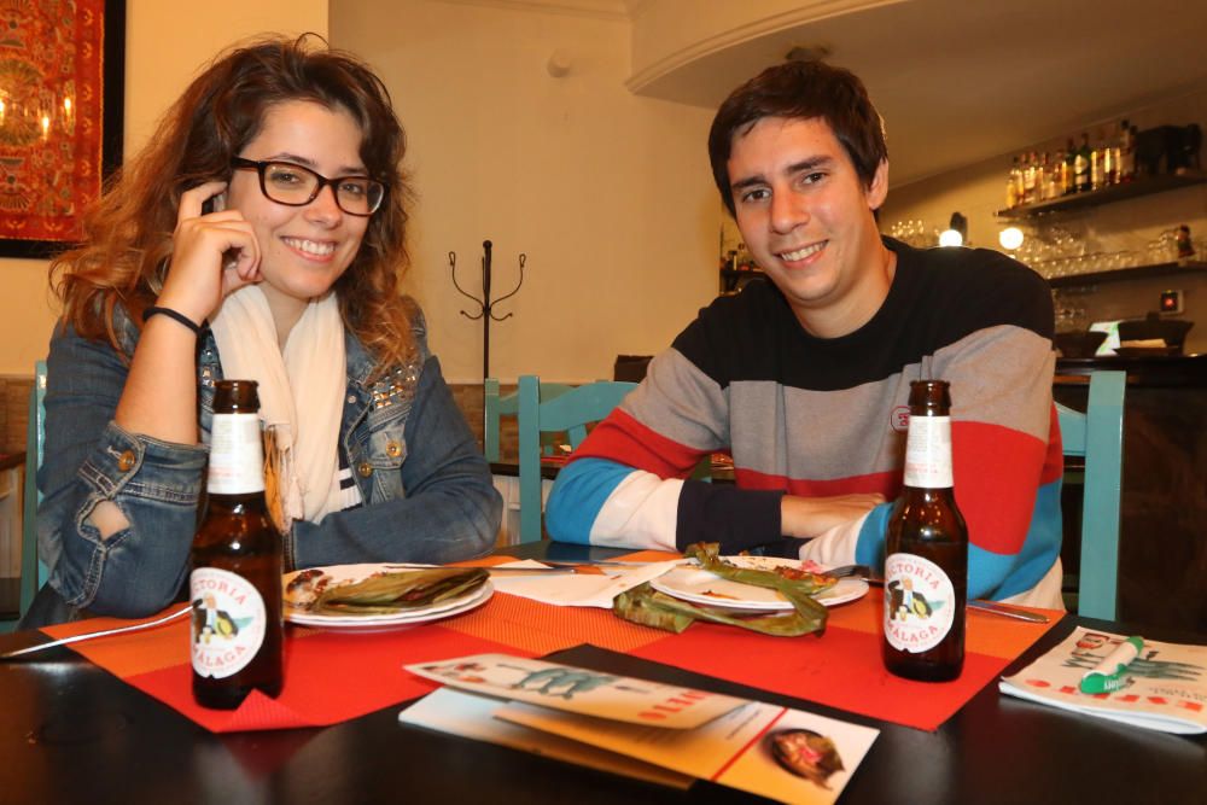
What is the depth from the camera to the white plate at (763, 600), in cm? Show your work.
Edge pixels: (650, 582), (867, 582)
Real size across the view ≈ 23.0 cm
Size in pixels = 867 − 650 = 217 px
Focal length ≈ 930 px
Depth = focal length × real size ÷ size in pixels = 930 × 23.0 ÷ 217 = 98.6 cm
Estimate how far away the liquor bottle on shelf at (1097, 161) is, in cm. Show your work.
Edge pixels: (1096, 139), (1098, 188)
Real size across the view ≈ 34.3 cm
Size in pixels = √((1098 − 1096)² + (188 − 139)²) = 49 px
Depth = focal length × real size ÷ size in pixels = 930 × 34.3 ÷ 49 = 651.0 cm
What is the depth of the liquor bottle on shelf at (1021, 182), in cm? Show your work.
Edge pixels: (1021, 155), (1019, 204)
Real size across the view ≈ 38.6 cm
Size in pixels = √((1021 − 1019)² + (204 − 155)²) = 49 px
Depth = focal length × real size ÷ size in pixels = 930 × 38.6 ÷ 49 = 732.6 cm
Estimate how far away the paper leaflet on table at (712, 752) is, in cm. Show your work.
Edge pixels: (504, 706), (843, 791)
Real size across the view ≈ 21.0 cm
Size in pixels = √((843 − 504)² + (791 − 706)²) = 349 px
Depth = focal length × real size ÷ size in pixels = 930 × 21.0 ÷ 349 = 56.0 cm
